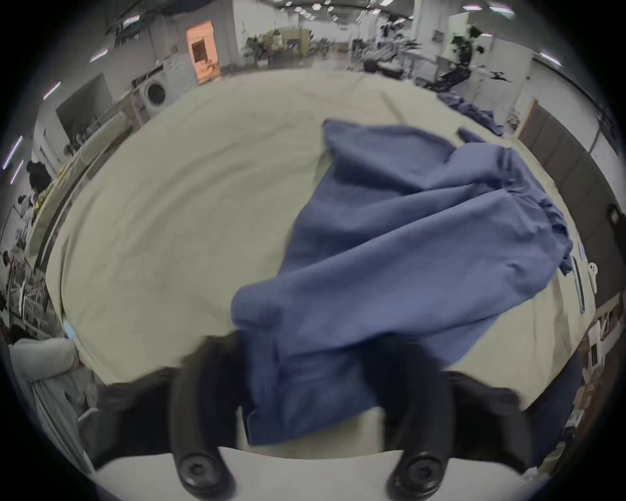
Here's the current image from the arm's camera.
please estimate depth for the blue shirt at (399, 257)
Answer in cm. approximately 14.5 centimeters
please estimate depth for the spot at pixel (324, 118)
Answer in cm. approximately 24.2 centimeters
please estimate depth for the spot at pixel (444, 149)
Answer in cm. approximately 19.7 centimeters
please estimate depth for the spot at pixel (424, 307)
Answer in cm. approximately 12.4 centimeters
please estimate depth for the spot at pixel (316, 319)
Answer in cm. approximately 12.6 centimeters
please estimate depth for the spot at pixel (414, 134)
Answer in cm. approximately 22.5 centimeters
